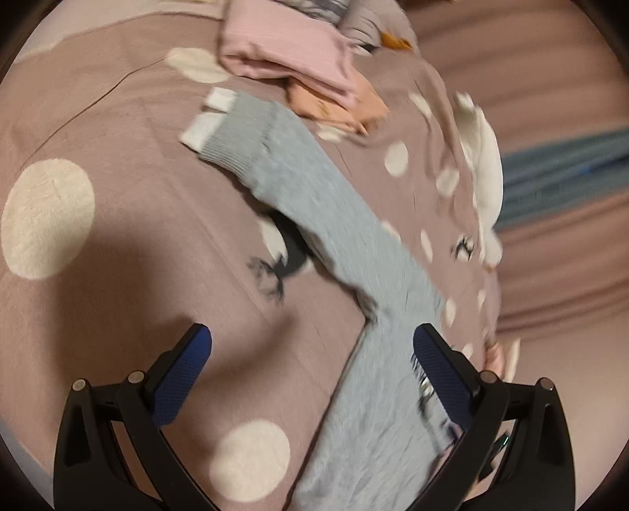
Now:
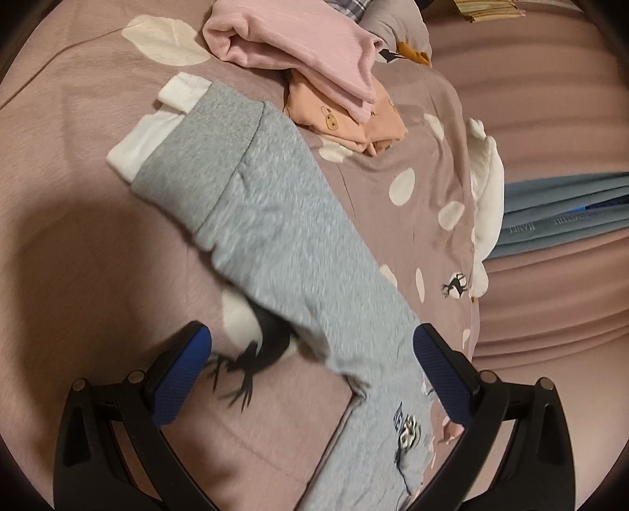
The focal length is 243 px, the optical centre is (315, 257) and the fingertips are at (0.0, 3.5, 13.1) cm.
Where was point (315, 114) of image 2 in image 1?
[311, 107]
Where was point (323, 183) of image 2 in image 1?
[323, 155]
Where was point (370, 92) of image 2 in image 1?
[351, 84]
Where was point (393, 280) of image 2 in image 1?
[396, 234]
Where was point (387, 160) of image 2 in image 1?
[378, 137]
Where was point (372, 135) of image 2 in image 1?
[360, 117]
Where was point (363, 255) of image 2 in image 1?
[363, 209]
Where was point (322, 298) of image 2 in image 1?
[330, 231]
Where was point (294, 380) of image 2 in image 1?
[314, 293]
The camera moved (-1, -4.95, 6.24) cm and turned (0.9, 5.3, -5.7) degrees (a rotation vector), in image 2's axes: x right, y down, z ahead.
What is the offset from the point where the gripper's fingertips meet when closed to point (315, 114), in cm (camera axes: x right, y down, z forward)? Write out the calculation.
Same point in image 1: (311, 107)
Lens distortion: too large to triangulate
Estimated depth ≈ 18.9 cm
Right of the camera ≈ 0.0 cm
Down from the camera ≈ -12.6 cm
Offset = (right, down, depth) − fingertips = (0.0, -12.6, 18.9) − (0.0, 3.5, 13.1) = (0.0, -16.1, 5.8) cm
Is that point where the fingertips would close? no
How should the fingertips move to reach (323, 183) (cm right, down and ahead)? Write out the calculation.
Same point in image 1: (323, 155)
Lens distortion: too large to triangulate
Estimated depth ≈ 19.2 cm
Right of the camera ≈ 0.6 cm
Down from the camera ≈ -6.0 cm
Offset = (right, down, depth) − fingertips = (0.6, -6.0, 19.2) − (0.0, 3.5, 13.1) = (0.6, -9.5, 6.1) cm
Is that point where the fingertips would close? no
